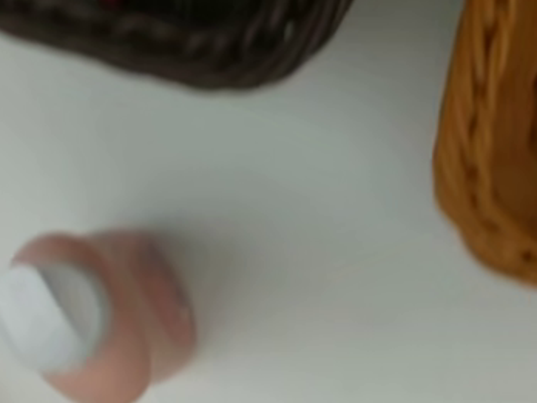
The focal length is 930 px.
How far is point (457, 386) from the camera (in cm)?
33.1
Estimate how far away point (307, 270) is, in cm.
33.1
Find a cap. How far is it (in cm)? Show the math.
Location: (47, 311)
Endpoints: (49, 264), (49, 374)
Size in the image = 374 - 264 = 110 px
True size: about 2.7 cm
Depth = focal length * true size / size in the image = 930 * 2.7 / 110 = 22.8 cm
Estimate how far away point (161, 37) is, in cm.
24.8
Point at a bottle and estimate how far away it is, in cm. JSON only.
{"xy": [135, 343], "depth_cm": 25.2}
